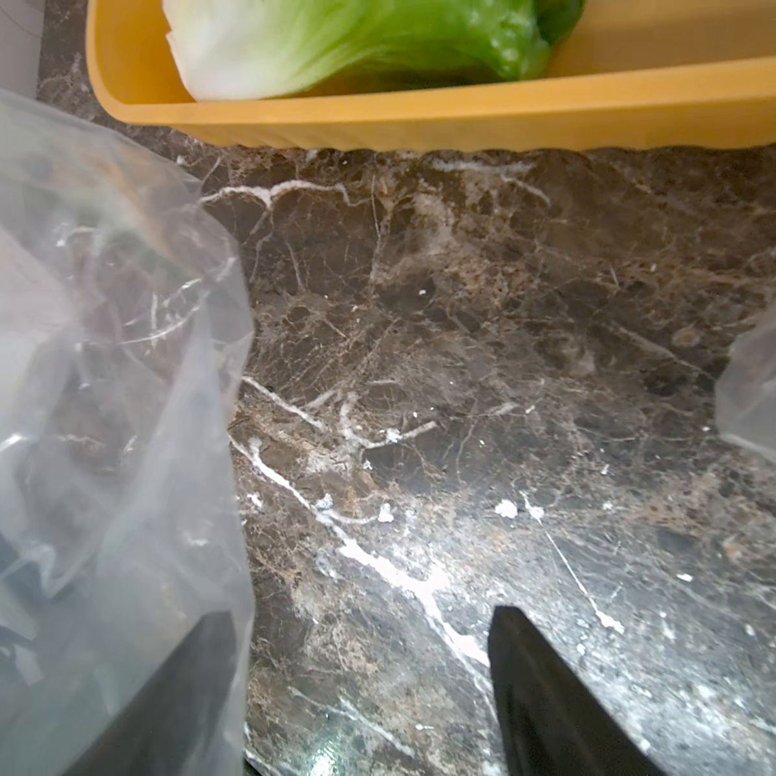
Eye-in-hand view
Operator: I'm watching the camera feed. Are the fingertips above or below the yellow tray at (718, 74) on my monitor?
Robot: below
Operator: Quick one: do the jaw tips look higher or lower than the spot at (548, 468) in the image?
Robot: lower
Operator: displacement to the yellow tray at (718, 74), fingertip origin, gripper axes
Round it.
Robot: right: 8 cm; up: 10 cm; forward: 6 cm
